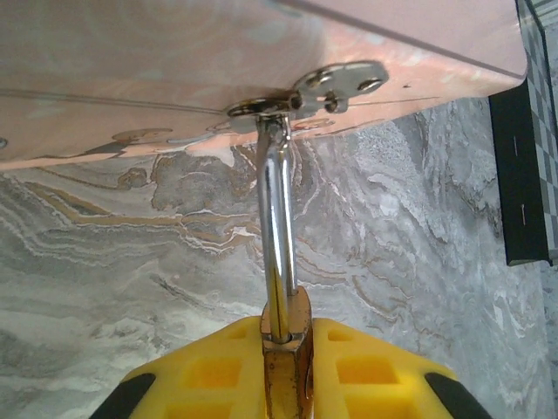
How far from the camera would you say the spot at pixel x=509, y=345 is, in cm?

36.9

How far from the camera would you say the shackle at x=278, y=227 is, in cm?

6.9

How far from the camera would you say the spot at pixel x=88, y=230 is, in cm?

9.9

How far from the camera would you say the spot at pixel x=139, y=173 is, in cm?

11.1

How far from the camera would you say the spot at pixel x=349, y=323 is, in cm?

17.8

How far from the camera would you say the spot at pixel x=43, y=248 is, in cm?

9.1

